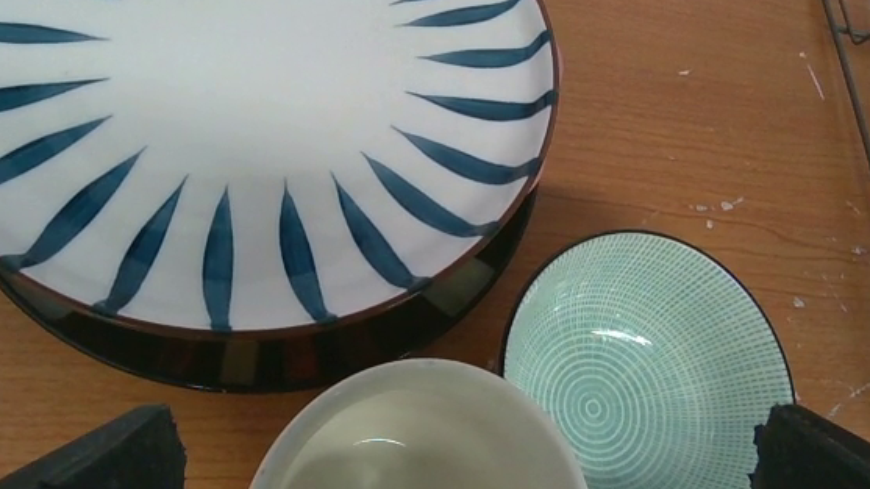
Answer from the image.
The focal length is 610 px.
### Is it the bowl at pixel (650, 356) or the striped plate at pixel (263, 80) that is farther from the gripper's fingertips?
bowl

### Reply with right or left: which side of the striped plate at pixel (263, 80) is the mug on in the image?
right

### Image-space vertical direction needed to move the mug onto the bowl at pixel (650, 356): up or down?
up

